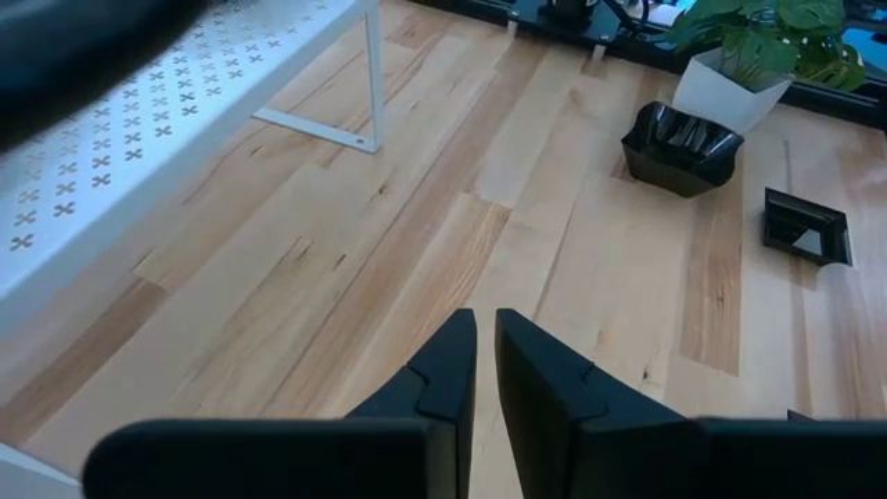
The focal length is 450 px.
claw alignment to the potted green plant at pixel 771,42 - Right by 243 millimetres, up by 93 millimetres
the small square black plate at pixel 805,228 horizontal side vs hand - Right
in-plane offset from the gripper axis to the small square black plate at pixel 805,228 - Right by 281 millimetres, down by 48 millimetres
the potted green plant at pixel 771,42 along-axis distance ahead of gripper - 288 millimetres
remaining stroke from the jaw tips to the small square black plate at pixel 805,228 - 251 millimetres
